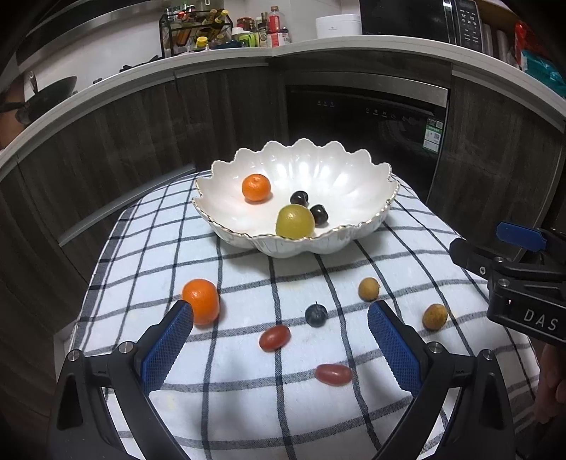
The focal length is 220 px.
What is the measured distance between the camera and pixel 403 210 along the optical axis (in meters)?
0.309

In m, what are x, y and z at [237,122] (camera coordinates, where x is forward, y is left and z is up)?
(0.705, 0.160, 0.437)

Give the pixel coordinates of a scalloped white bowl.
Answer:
[357,234]

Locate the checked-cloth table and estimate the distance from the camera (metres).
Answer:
(248, 400), 0.140 metres

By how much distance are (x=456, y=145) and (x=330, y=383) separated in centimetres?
55.4

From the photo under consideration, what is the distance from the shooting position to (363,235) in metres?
0.230

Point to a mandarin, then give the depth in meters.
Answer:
[201, 301], 0.180 meters

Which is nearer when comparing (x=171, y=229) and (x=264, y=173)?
(x=171, y=229)

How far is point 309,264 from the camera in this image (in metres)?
0.252

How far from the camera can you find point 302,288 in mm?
227

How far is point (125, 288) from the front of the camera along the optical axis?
0.232 metres

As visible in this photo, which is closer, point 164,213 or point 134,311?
point 134,311

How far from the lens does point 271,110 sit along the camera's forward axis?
76.0cm

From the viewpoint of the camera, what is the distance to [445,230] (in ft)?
0.860

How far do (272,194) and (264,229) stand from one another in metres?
0.091

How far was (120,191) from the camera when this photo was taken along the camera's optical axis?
0.557 meters

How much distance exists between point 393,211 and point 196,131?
0.651 m

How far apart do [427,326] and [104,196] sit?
0.829 meters

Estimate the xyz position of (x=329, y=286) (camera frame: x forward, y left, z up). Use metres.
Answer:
(0.226, -0.052, -0.049)

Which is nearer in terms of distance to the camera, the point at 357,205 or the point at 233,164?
the point at 357,205
